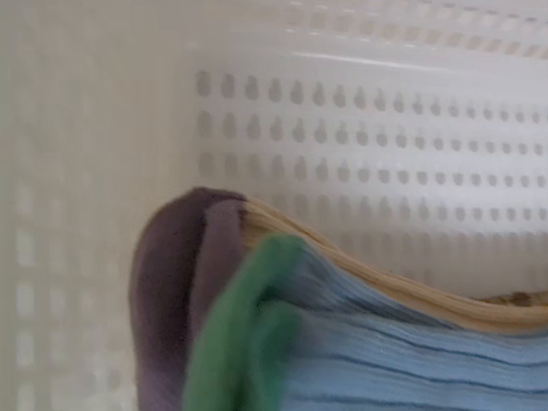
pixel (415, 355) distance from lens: 6 inches.
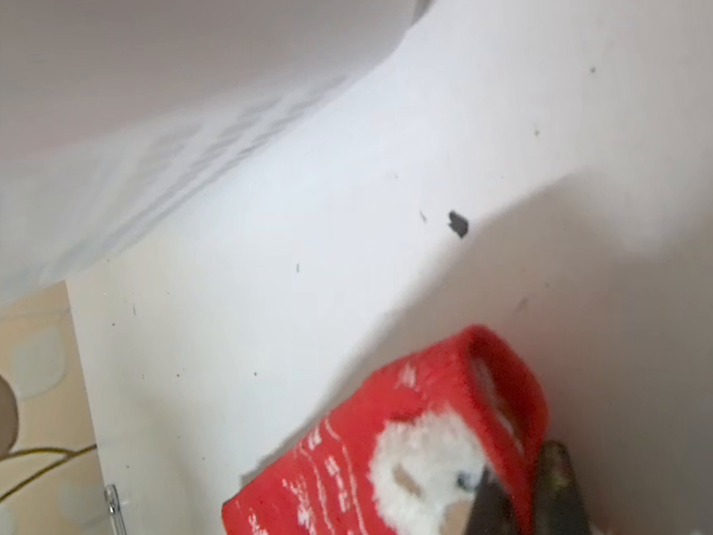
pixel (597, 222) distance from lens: 3 inches.
